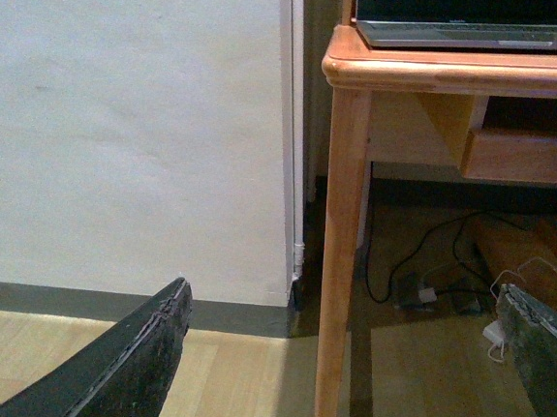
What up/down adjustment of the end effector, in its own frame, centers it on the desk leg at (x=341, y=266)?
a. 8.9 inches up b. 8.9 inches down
b
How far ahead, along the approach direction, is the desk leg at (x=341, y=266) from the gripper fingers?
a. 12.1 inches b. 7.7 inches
a
